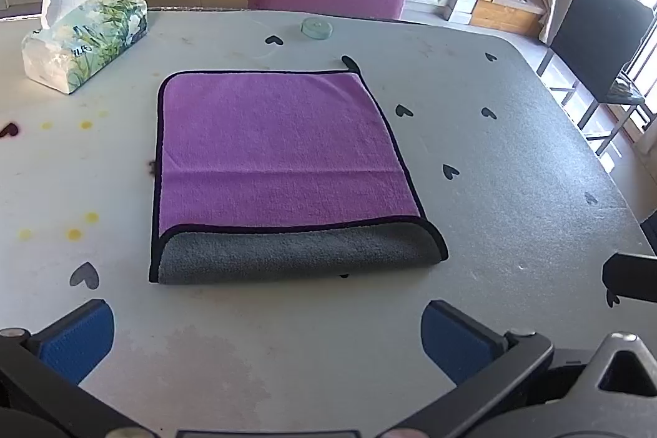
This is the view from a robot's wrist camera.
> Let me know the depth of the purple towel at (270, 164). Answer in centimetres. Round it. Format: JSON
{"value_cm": 51}
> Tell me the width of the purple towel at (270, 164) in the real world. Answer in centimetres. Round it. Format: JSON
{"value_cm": 29}
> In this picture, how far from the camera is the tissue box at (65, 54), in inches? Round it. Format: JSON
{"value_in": 20}
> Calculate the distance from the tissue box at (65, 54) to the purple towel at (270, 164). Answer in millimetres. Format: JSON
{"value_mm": 280}
